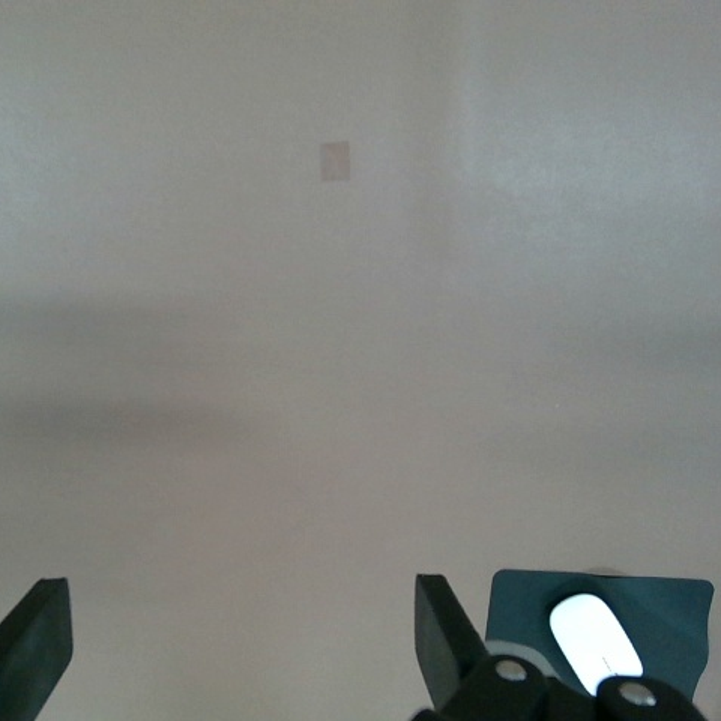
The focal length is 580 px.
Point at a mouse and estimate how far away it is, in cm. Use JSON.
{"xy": [597, 646], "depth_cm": 53.1}
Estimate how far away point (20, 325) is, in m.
0.504
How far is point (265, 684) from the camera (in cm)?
57.6
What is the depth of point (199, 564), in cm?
54.9
